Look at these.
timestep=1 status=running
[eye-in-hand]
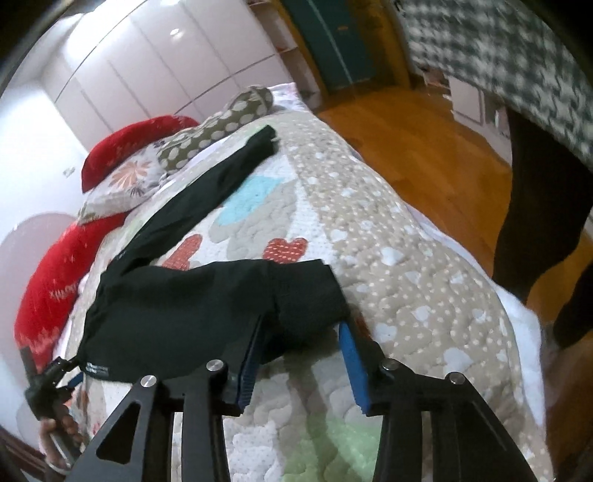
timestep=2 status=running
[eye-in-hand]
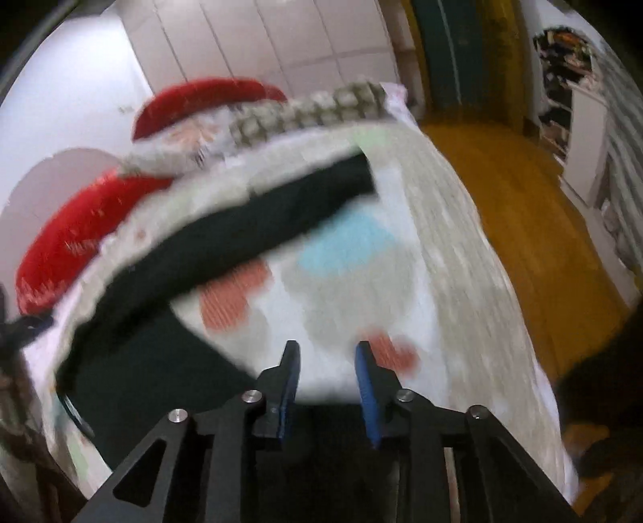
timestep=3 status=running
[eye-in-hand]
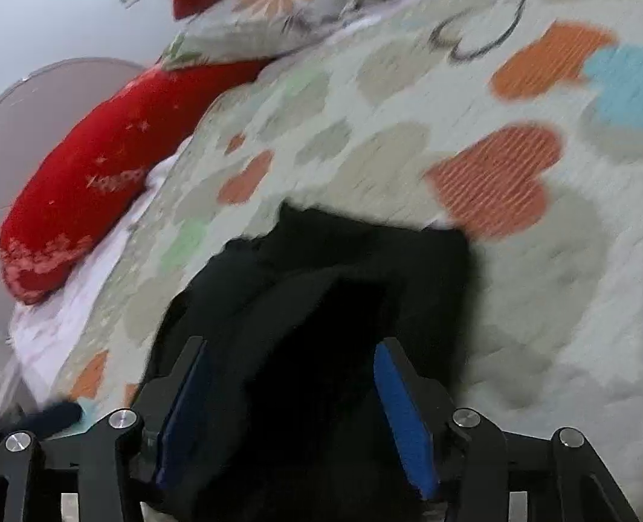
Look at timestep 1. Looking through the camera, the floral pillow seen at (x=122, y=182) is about 24.0 inches away.
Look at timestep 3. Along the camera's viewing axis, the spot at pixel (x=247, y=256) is 10.0 inches out.
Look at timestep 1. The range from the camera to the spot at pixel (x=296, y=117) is 17.3 inches.
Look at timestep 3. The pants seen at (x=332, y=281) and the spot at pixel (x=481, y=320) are 2.9 inches apart.
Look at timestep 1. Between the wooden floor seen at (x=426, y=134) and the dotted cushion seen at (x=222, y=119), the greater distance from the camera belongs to the wooden floor.
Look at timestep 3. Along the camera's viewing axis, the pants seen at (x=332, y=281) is 6.4 inches out.
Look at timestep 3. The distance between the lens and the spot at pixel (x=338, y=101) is 15.9 inches.
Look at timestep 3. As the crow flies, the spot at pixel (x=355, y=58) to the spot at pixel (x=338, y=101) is 3.3 inches.
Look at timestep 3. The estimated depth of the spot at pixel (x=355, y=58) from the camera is 16.9 inches.
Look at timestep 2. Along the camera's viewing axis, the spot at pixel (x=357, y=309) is 7.2 inches out.
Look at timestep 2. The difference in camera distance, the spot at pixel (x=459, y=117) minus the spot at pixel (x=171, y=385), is 57.7 inches.
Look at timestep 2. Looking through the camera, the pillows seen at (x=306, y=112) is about 19.4 inches away.
